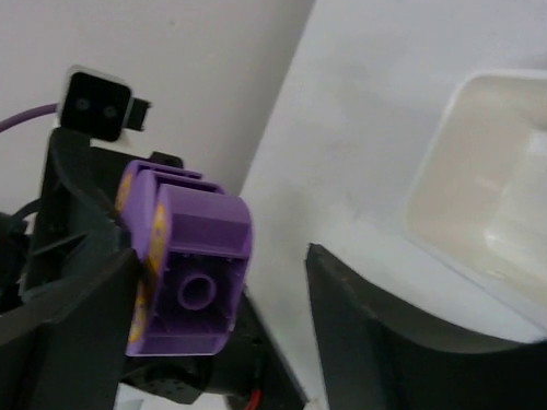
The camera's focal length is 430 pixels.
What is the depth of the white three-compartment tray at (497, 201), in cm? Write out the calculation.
Real size ≈ 12.3 cm
Opposite edges: (495, 72), (495, 295)
Apparent size = 295 − 72 = 223 px
Distance from the camera = focal length × real size / apparent size = 430 × 12.3 / 223 = 23.7 cm
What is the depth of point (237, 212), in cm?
15.0
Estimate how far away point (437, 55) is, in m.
0.342
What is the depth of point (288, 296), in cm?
45.2
